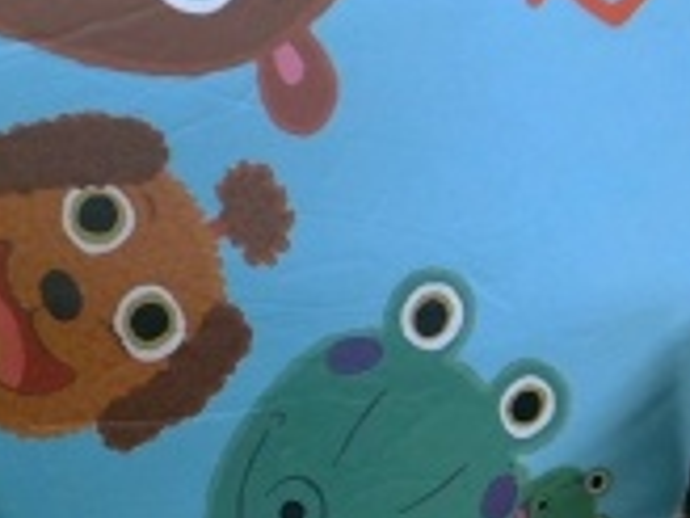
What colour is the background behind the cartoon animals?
The background is light blue.
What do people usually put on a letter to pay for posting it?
A postage stamp
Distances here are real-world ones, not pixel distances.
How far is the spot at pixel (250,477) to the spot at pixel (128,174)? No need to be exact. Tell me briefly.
Looks like 0.03 m.
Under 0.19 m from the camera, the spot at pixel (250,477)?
yep
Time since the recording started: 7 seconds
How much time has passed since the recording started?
7 seconds
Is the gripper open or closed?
The gripper can't clearly be seen in this photo, so there is no way to tell.
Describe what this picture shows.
It shows a close view of a printed surface with cartoon animal faces, including a shaggy brown dog-like one and a green frog, tilted on a plain backdrop.
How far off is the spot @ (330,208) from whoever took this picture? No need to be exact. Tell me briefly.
About 0.08 m.
